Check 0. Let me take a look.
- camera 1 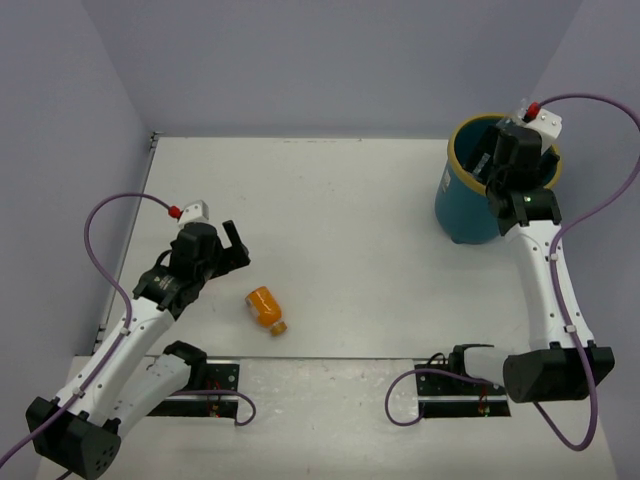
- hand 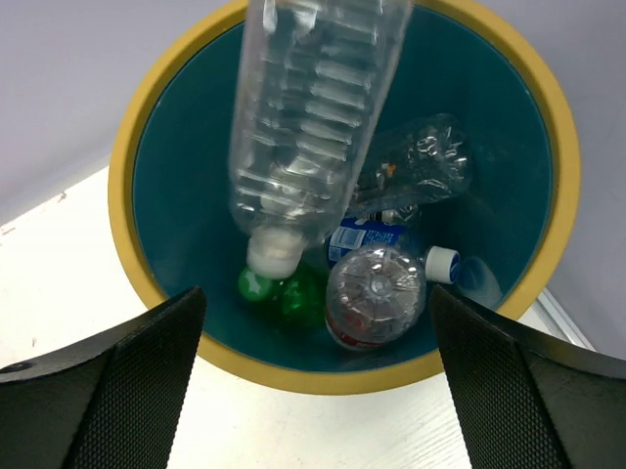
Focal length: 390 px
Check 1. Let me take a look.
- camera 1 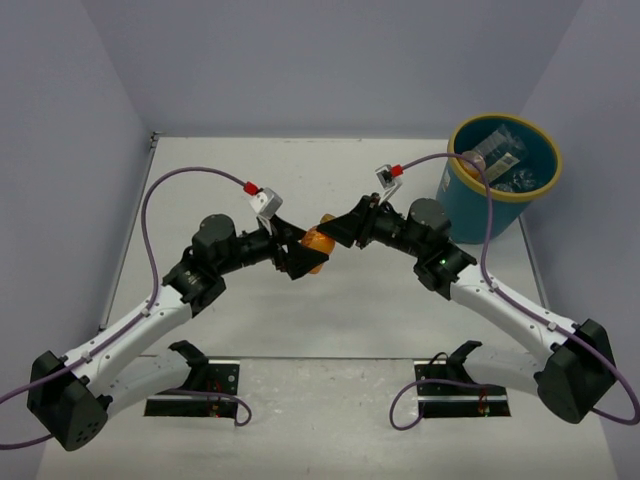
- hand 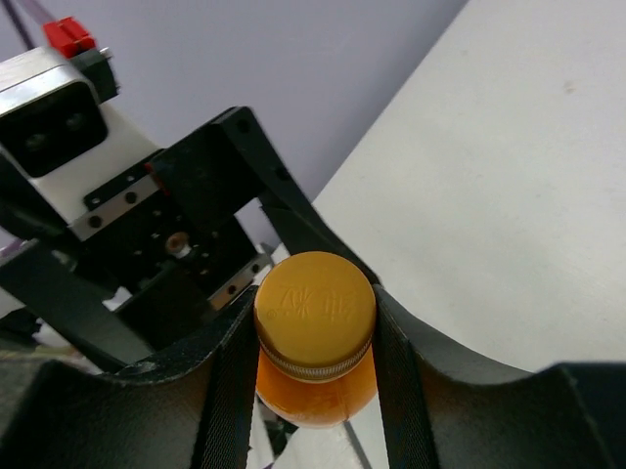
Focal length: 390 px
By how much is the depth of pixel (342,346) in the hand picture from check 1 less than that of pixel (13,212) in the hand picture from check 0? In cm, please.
42.3 centimetres
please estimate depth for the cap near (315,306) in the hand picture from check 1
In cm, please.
12.3 centimetres
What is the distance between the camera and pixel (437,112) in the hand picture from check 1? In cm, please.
58.4 centimetres
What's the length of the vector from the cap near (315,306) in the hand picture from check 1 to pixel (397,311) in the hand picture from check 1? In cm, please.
2.6 centimetres
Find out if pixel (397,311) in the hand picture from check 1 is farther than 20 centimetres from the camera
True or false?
False
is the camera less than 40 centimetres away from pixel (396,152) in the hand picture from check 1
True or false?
False
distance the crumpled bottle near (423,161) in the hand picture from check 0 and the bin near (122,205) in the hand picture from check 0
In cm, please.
21.0 centimetres
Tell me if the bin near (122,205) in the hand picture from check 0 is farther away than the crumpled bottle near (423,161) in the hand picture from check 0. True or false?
False
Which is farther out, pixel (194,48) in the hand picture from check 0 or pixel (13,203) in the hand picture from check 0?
Pixel (13,203) in the hand picture from check 0
